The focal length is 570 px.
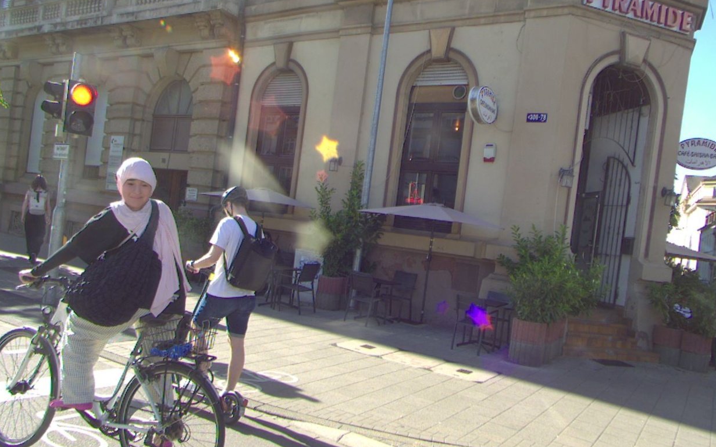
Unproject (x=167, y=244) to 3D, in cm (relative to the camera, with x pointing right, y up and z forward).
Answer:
(-111, -12, 338)

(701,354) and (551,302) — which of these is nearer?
(551,302)

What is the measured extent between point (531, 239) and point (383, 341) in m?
3.19

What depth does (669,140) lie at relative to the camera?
33.8 ft

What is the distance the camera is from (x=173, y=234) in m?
3.46

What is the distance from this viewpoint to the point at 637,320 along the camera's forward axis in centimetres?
1002

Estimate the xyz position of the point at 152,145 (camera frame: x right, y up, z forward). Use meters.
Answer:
(-5.72, 2.08, 16.36)

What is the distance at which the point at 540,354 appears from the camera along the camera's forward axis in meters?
7.98

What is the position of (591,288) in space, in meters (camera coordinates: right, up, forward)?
(3.72, -1.00, 8.95)

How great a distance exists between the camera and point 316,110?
1278 cm

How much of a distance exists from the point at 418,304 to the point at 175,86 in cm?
953

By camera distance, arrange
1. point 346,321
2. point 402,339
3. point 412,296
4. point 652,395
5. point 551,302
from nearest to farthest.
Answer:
point 652,395
point 551,302
point 402,339
point 346,321
point 412,296

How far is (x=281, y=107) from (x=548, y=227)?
692cm

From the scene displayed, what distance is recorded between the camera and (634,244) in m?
10.3

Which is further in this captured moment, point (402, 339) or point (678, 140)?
point (678, 140)

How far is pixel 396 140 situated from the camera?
11.5m

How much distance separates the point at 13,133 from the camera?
2015 cm

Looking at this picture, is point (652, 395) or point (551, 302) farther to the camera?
point (551, 302)

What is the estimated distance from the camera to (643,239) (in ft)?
33.5

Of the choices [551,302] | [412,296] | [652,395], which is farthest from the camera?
[412,296]

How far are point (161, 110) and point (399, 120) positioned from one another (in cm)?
814

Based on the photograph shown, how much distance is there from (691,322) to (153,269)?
31.0 ft

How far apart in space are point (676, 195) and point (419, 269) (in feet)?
15.6
